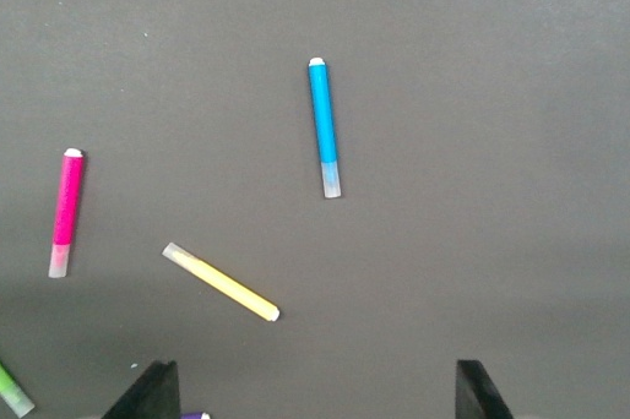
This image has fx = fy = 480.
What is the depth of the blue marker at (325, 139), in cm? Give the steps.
True size ≈ 13.4 cm
Edges: (316, 57), (333, 197)
Apparent size = √((333 − 316)² + (197 − 57)²) = 141 px
Depth = focal length × true size / apparent size = 480 × 13.4 / 141 = 45.6 cm
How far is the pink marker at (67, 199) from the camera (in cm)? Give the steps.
True size ≈ 13.5 cm
Edges: (57, 277), (74, 149)
Apparent size = √((74 − 57)² + (277 − 149)²) = 129 px
Depth = focal length × true size / apparent size = 480 × 13.5 / 129 = 50.2 cm
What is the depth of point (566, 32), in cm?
44.7
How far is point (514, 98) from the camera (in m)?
0.46
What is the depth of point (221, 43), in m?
0.45
